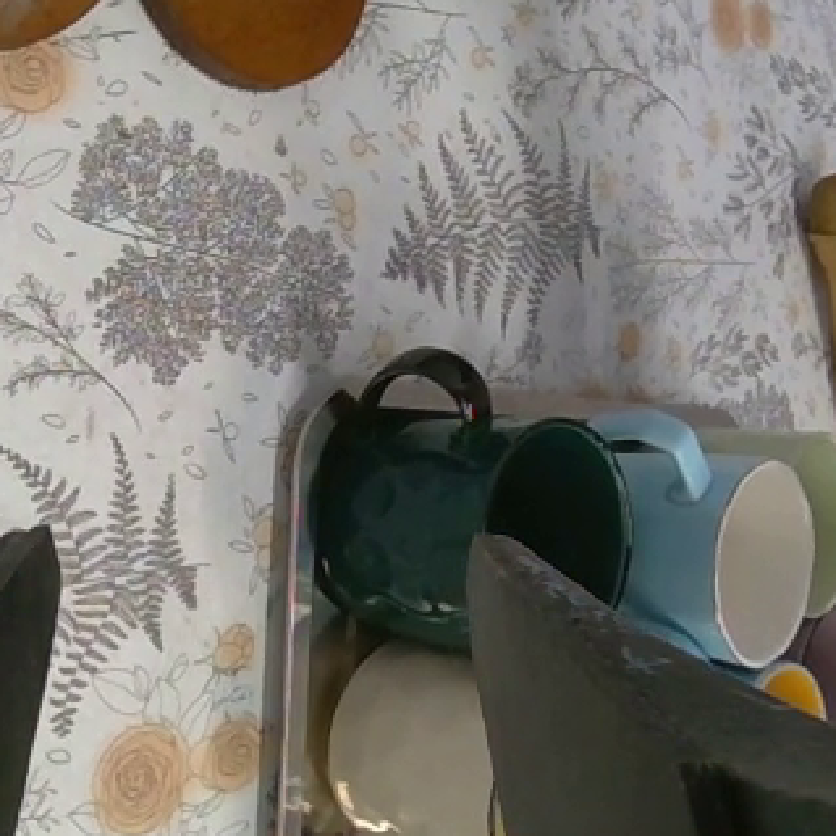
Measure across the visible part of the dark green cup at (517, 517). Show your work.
Physical size ≈ 12.0 cm
Endpoints: (318, 468), (628, 545)
Size in the image = √((628 - 318)² + (545 - 468)²) = 319 px
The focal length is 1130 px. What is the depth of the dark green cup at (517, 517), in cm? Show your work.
Depth = focal length · physical size / size in the image = 1130 · 12.0 / 319 = 42.5 cm
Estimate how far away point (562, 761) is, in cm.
10.0
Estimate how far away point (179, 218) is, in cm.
39.1
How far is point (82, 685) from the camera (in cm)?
37.1
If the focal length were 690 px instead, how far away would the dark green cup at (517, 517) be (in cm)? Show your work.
Depth = focal length · physical size / size in the image = 690 · 12.0 / 319 = 26.0 cm
